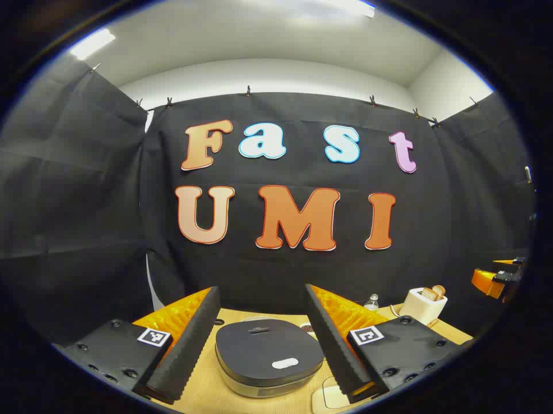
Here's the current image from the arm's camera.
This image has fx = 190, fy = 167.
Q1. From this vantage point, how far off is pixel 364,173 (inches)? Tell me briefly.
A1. From the lens, pixel 364,173 is about 32.7 inches away.

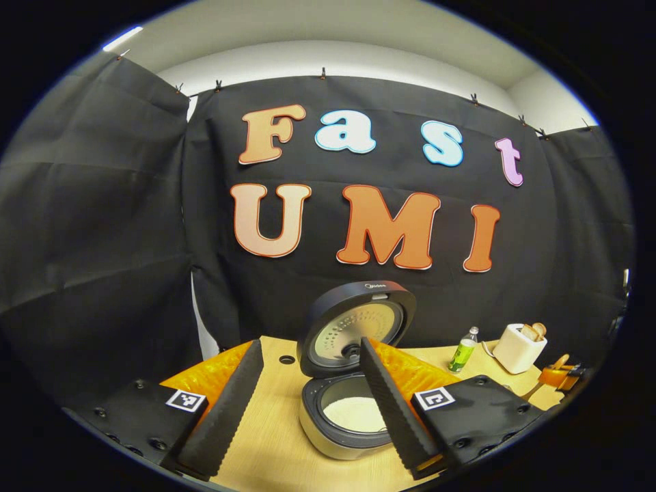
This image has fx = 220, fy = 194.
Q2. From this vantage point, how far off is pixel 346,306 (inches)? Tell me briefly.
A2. From the lens, pixel 346,306 is about 12.7 inches away.

